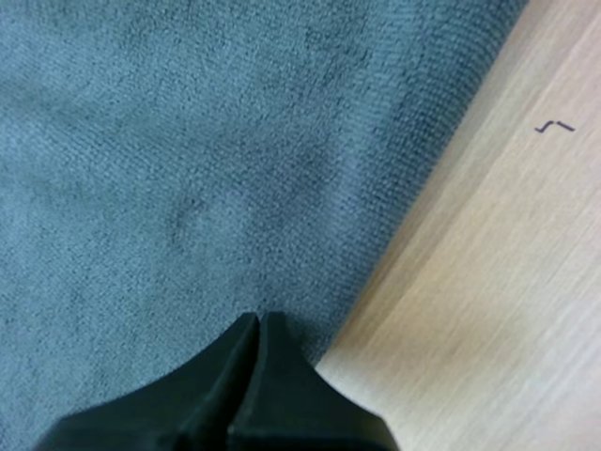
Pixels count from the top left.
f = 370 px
What's the distance to the towel at (188, 140) from the camera position? Use millimeters. Format: JSON
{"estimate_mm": 126}

What's the distance to pixel (245, 114) from the camera position? Use millimeters. Format: JSON
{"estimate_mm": 125}

What's the distance to pixel (565, 345) from the camera position? Use millimeters. Format: JSON
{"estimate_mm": 104}

What's the distance to pixel (514, 415) from the camera position? Use millimeters. Format: JSON
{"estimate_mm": 108}

What's the distance to pixel (56, 240) from the camera position? Use millimeters. Format: JSON
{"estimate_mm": 149}

What's the distance to pixel (160, 91) from the camera position? Use millimeters. Format: JSON
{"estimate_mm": 135}

